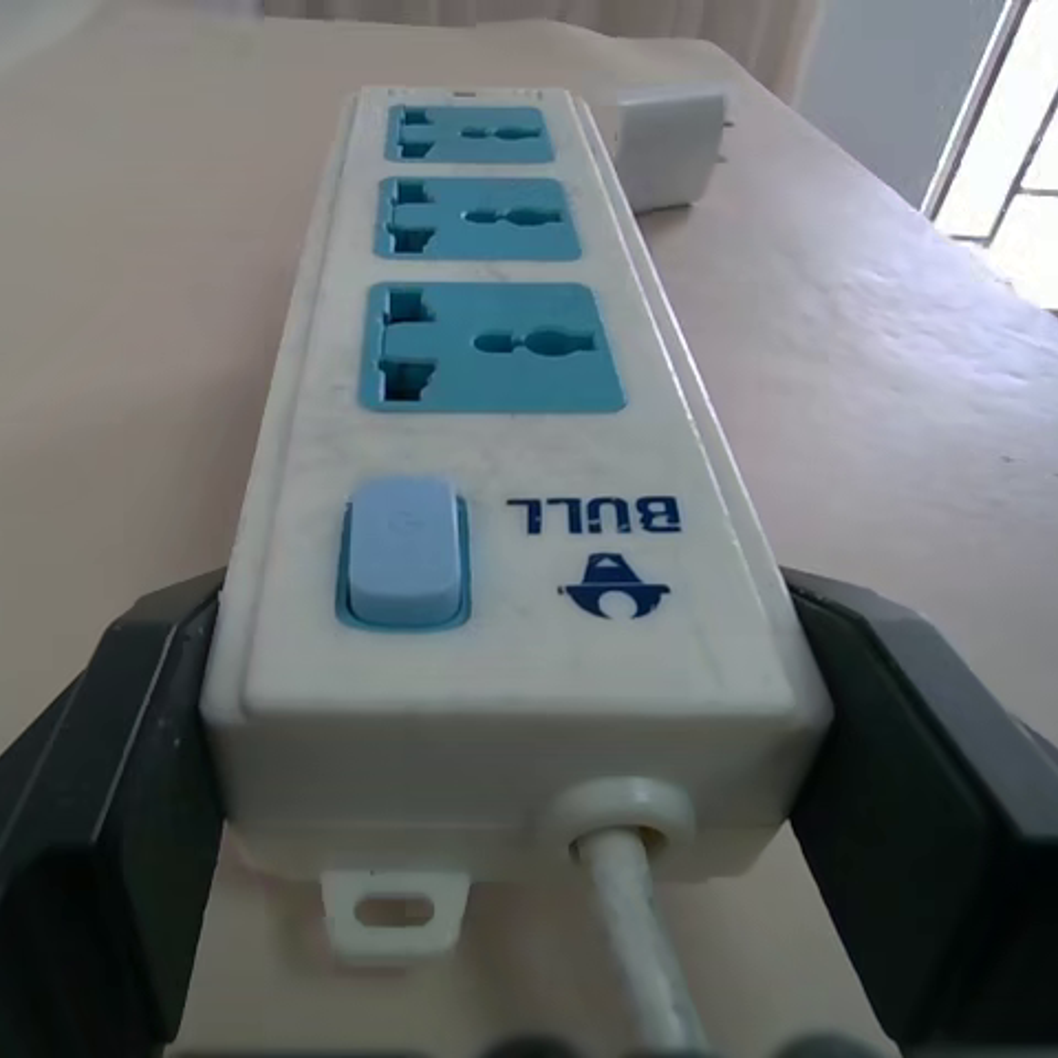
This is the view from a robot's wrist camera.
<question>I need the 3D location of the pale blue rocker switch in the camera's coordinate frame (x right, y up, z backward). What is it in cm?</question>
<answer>(0.0, -0.2, -8.3)</answer>
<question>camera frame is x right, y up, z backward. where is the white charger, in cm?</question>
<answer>(8.3, 12.1, -27.3)</answer>
